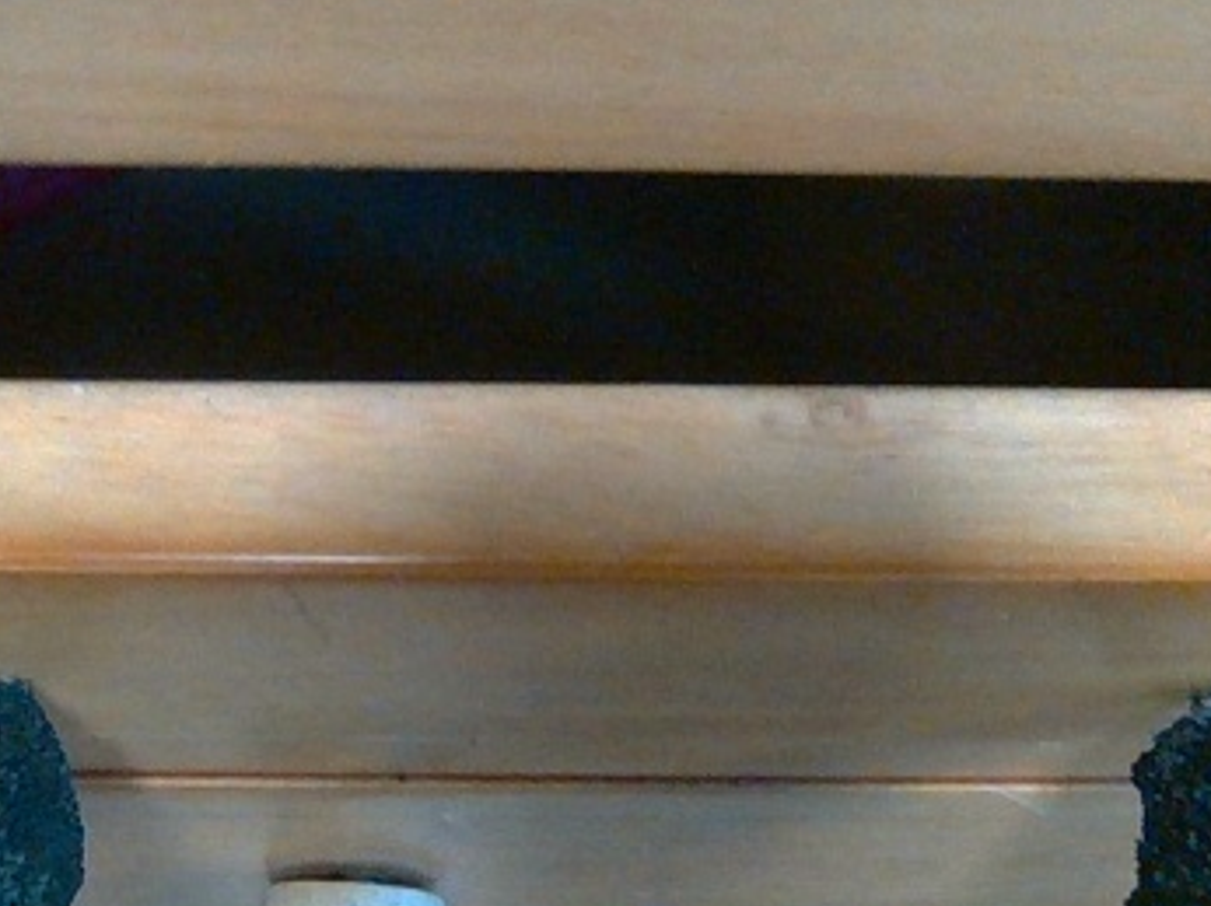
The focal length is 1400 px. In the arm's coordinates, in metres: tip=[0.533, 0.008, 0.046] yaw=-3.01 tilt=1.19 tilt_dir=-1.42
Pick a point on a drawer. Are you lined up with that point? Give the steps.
Drawer: pixel (460, 477)
Spot straight below the gripper: (569, 728)
Error right in the image ≈ -0.007 m
Error up in the image ≈ 0.001 m
Image right, in the arm's axes = (cos(yaw), sin(yaw)) = (cos(-3.01), sin(-3.01)) = (-0.991, -0.131)
Image up, in the arm's axes = (-sin(yaw), cos(yaw)) = (0.131, -0.991)
Move = error right · image right + error up · image up = -0.007 · (-0.991, -0.131) + 0.001 · (0.131, -0.991) = (0.007, 0.000) m
Target = tip + move = (0.533, 0.008) + (0.007, 0.000) = (0.540, 0.008) m
Distance to move = √(0.007² + 0.000²) = 0.007 m
Lined up (within 0.02 m)? 0.007 < 0.02, so yes
